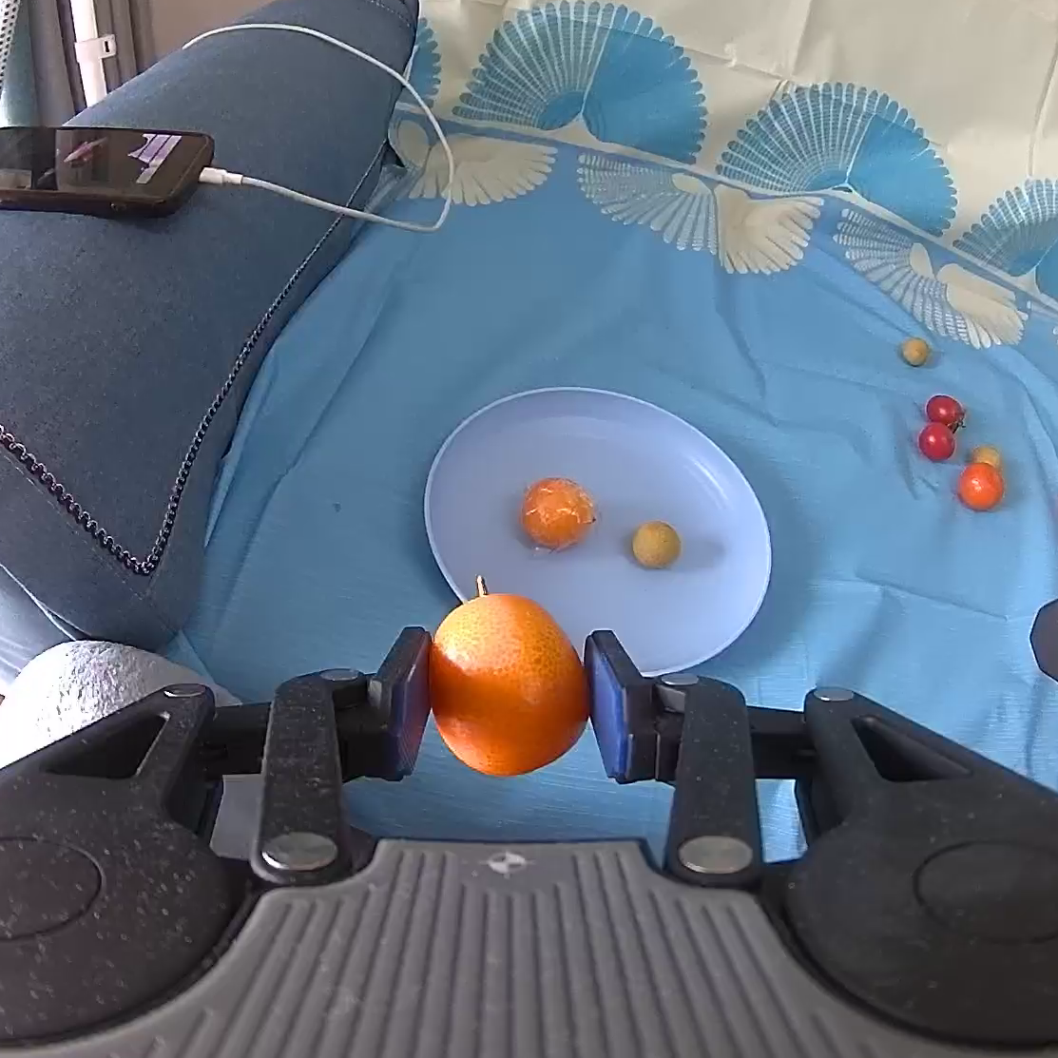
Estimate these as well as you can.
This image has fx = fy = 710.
1. If a plate must go to the right of both the peeled tangerine at (559,513) and the phone in the image, which one must it go beside, the phone or the peeled tangerine at (559,513)?
the peeled tangerine
2. A mislabeled point sits on the peeled tangerine at (559,513) although it was supposed to mark the phone. Is the mistake an offset to the right or left?
right
